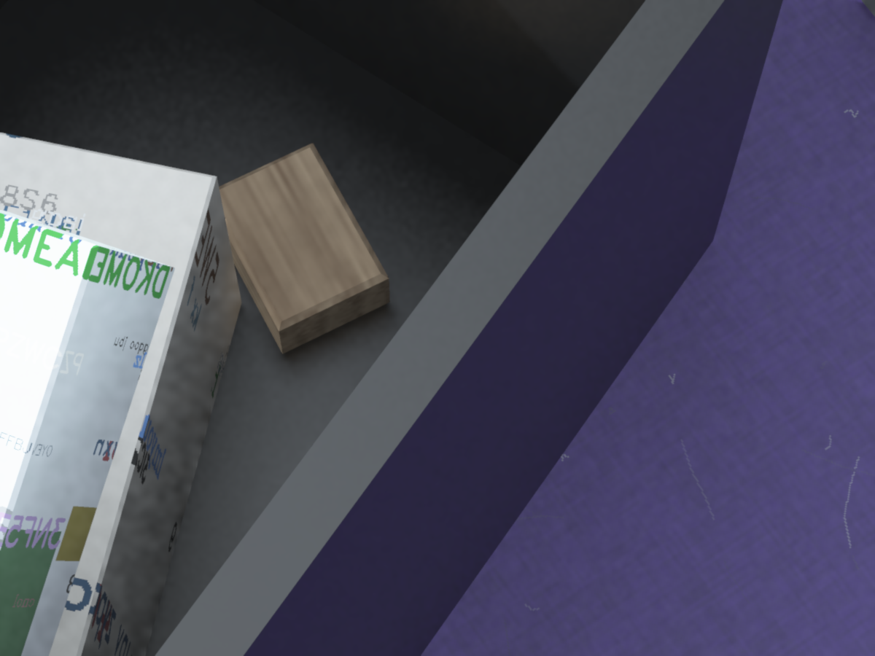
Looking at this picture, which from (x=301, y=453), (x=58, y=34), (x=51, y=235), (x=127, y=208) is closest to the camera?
(x=51, y=235)

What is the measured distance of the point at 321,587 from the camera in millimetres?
389

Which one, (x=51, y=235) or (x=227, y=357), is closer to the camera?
(x=51, y=235)

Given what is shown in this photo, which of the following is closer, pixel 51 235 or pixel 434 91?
pixel 51 235

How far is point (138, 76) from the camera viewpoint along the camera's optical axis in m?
0.591

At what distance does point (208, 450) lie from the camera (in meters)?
0.554

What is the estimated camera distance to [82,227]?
1.621ft

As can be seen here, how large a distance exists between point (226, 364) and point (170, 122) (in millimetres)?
69

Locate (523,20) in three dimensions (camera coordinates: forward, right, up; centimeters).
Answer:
(51.5, 1.9, 6.9)

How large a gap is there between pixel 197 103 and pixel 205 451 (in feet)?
0.310

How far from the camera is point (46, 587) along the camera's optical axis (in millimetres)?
395

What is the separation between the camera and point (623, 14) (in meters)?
0.485

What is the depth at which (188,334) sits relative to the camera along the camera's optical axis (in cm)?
50.5

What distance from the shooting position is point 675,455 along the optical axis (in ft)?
1.828

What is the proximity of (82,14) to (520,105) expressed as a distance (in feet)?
0.410

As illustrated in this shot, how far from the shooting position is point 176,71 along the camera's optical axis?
59.2 centimetres

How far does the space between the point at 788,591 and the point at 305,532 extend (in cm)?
20.4

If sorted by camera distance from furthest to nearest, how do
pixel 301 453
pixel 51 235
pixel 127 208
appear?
pixel 301 453, pixel 127 208, pixel 51 235

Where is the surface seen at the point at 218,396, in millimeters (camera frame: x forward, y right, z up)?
(559, -54, -17)

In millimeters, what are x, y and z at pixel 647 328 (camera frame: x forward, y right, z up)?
(563, 52, 0)

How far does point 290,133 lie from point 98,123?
0.163 feet

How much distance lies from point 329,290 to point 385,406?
0.171 m

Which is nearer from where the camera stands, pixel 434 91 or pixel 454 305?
pixel 454 305
